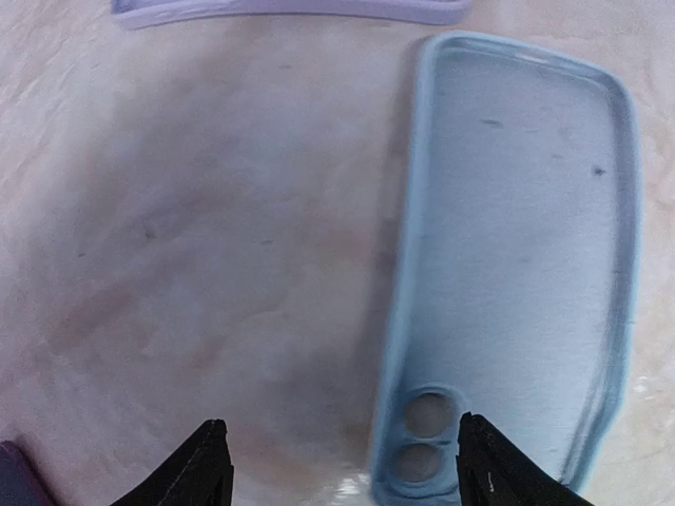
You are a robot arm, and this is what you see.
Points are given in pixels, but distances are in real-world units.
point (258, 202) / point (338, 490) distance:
10 cm
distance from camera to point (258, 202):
11 cm
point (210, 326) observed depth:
12 cm
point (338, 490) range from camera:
11 cm
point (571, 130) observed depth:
10 cm
